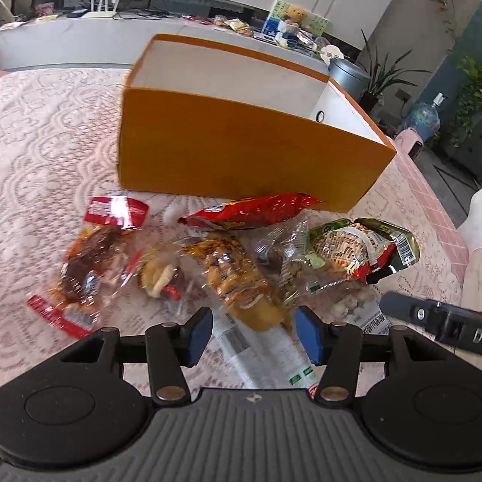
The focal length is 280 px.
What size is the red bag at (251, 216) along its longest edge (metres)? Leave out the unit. 0.127
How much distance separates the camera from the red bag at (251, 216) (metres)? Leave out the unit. 0.221
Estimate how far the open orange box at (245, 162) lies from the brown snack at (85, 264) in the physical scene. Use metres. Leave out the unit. 0.173
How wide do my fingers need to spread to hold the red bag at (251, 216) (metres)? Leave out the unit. 0.026
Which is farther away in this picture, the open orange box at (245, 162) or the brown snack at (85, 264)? open orange box
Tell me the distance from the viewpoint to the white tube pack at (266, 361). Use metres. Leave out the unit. 0.203
